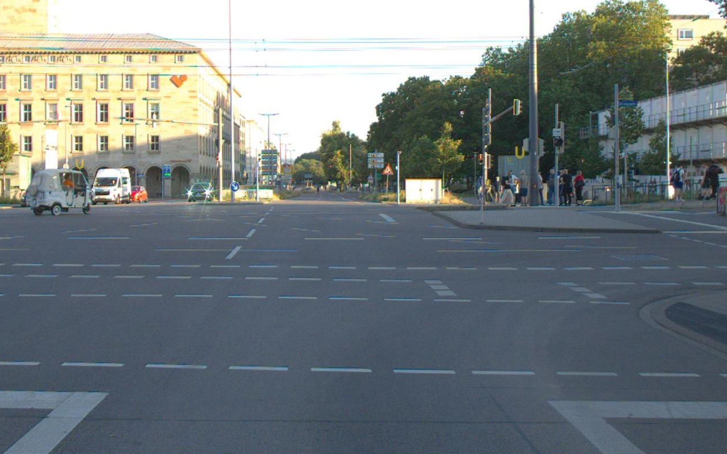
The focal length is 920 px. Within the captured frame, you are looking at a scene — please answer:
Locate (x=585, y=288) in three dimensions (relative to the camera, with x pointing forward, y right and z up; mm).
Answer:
(13814, 3292, -859)

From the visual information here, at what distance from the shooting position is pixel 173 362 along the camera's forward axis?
7.92 metres

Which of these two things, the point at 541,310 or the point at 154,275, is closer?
the point at 541,310

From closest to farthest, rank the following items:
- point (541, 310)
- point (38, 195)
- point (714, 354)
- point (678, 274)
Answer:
point (714, 354)
point (541, 310)
point (678, 274)
point (38, 195)

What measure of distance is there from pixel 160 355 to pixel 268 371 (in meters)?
1.12

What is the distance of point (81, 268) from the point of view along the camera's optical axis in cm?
1565

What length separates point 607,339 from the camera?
955cm

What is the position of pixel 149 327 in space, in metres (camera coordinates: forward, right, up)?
(9.69, -2.26, -1.01)

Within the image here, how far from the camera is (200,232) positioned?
25.2 meters

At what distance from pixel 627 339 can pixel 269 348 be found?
368cm

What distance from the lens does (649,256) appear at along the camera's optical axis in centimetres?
1819

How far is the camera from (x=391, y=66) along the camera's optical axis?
119ft

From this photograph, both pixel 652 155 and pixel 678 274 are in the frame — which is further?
pixel 652 155

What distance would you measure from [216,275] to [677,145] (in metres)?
69.3

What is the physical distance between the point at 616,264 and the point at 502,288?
13.7 ft

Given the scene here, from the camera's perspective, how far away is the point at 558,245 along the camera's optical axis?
67.7 feet

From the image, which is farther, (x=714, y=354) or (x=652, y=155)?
(x=652, y=155)

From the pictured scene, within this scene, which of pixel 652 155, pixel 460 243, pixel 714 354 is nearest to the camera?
pixel 714 354

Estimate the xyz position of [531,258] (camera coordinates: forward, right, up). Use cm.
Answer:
(1789, 323, -57)

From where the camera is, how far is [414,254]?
1864cm

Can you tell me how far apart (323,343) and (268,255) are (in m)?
9.36

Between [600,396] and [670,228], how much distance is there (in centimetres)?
1864

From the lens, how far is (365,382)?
728 centimetres
